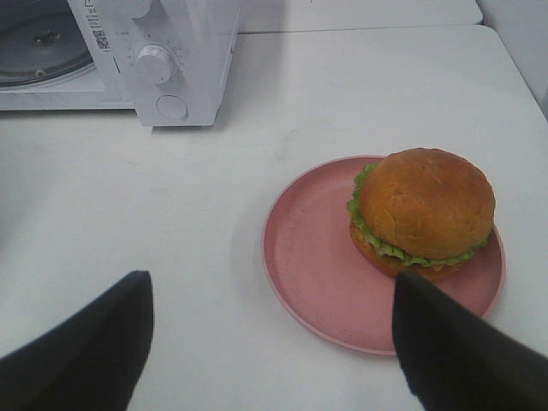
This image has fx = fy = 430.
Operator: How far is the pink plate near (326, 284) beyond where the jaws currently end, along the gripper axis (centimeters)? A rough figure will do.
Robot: 23 cm.
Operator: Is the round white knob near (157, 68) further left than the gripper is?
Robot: Yep.
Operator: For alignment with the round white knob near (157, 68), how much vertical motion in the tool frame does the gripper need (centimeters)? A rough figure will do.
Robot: Up by 3 cm.
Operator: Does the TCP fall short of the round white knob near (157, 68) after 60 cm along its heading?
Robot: Nope.
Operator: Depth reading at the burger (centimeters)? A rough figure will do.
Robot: 32 cm.
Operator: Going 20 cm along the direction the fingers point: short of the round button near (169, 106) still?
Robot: Yep.
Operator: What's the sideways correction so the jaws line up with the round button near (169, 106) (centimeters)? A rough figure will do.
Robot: Left by 12 cm.
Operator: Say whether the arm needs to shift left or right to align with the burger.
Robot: Right.
